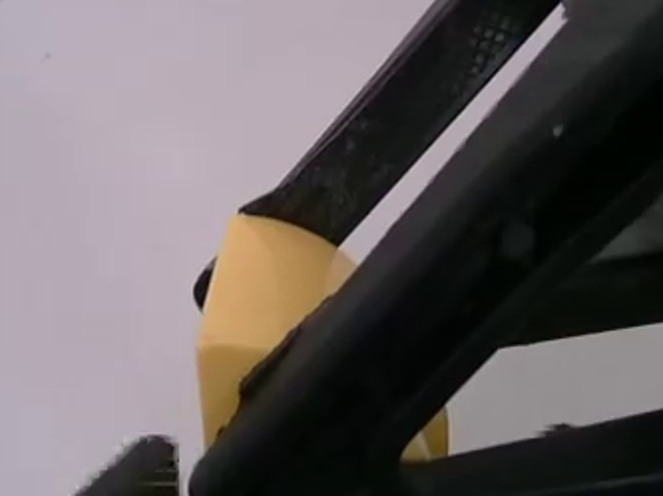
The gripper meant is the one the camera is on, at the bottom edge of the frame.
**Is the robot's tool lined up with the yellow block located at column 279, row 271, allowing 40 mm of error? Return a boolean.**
true

